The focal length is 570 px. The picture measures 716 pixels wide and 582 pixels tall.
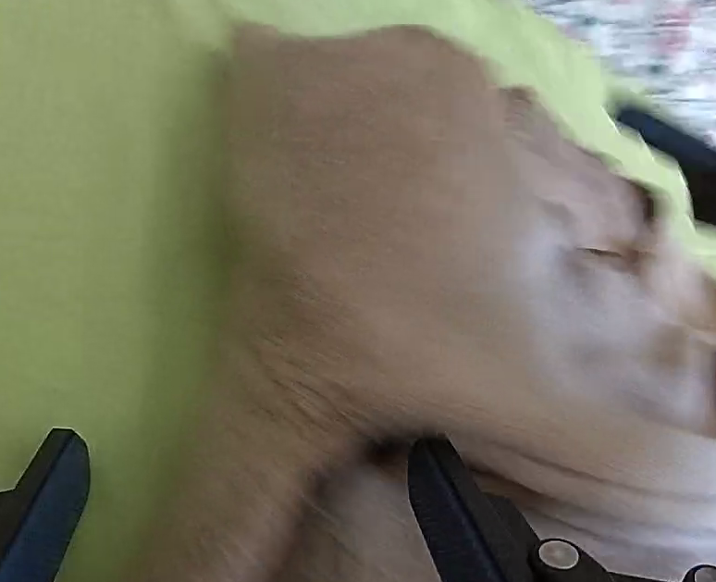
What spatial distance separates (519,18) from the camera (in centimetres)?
41.1

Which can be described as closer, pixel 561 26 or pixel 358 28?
pixel 358 28

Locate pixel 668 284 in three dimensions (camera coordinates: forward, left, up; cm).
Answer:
(33.7, -20.7, 0.4)

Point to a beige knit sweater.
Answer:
[380, 242]

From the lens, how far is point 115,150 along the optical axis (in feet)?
0.595

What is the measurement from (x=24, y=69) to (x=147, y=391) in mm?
139

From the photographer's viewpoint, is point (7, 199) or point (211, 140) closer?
point (7, 199)

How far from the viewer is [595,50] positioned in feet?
1.505

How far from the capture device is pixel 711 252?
0.421 meters

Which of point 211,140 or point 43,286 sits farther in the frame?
point 211,140

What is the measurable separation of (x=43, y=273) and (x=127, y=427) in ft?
0.170

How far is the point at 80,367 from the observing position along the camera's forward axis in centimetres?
13.5

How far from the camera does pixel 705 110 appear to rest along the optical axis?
1.686ft

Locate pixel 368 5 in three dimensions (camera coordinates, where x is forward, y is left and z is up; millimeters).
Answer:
(322, -12, 176)

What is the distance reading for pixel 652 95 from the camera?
49.3 cm

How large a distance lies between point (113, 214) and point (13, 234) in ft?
0.110

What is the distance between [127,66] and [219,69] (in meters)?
0.042

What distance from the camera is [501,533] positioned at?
8.5 cm
